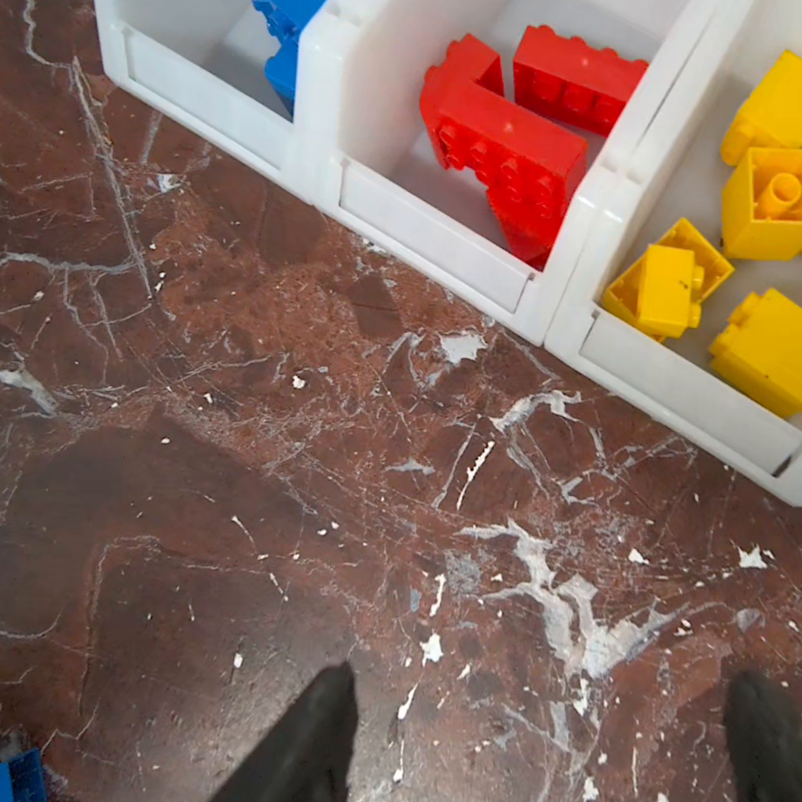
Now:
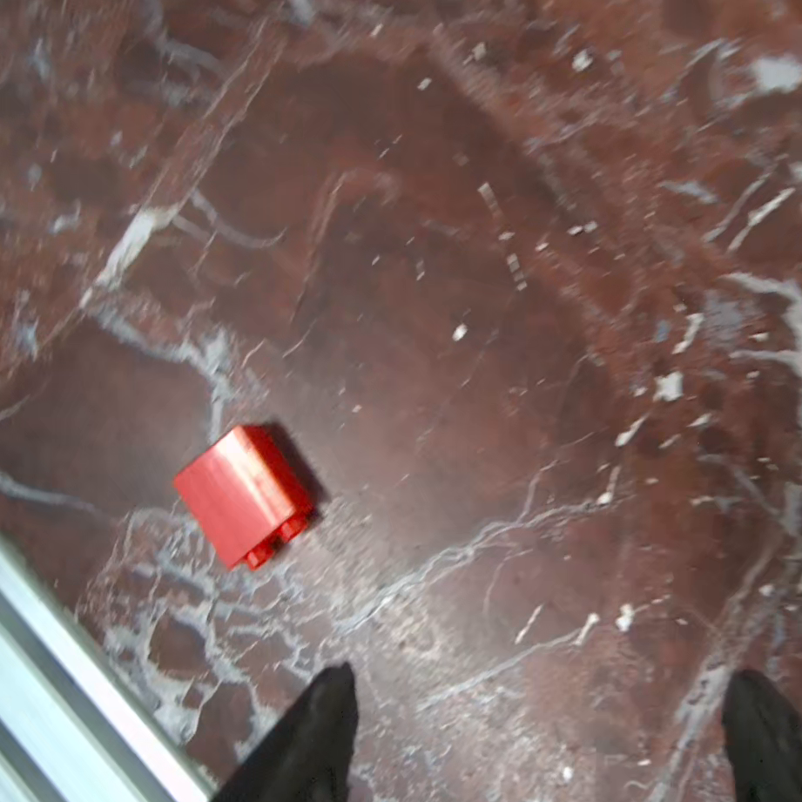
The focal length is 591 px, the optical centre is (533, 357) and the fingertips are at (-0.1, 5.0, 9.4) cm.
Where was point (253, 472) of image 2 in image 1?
out of view
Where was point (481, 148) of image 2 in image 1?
[226, 483]
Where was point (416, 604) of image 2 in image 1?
out of view
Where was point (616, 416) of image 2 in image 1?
[391, 693]
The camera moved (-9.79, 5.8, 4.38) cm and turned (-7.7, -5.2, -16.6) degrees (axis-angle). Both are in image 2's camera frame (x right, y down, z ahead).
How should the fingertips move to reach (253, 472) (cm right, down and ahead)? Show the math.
In image 1: out of view, so can't triangulate
Depth by eye ≈ 21.4 cm
Right of the camera ≈ -10.1 cm
Down from the camera ≈ 3.9 cm
From the fingertips = (right, down, depth) − fingertips = (-10.1, 3.9, 21.4) − (-0.1, 5.0, 9.4) = (-10.0, -1.1, 12.0) cm
Between the fingers? no
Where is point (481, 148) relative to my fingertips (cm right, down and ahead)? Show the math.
In image 1: (226, 483)
Lens distortion: small
Without the rotation = (226, 483) rotated by (7.7, 5.2, 16.6) degrees = (283, 319)
Parallax in x = 283 − 481 = -198 px
Pixels from centre = 283 − 533 = -250 px
Depth = (focal length × move right − pixels from centre × move ahead) ÷ parallax = (591 × (-9.79) − (-250) × 4.38) ÷ (-198) = (-5785.89 − (-1095)) ÷ (-198) = -4690.89 ÷ (-198) = 23.7 cm
Right of the camera ≈ -2.1 cm
Down from the camera ≈ -7.9 cm
From the fingertips = (right, down, depth) − fingertips = (-2.1, -7.9, 23.7) − (-0.1, 5.0, 9.4) = (-2.0, -12.9, 14.3) cm
Between the fingers? no
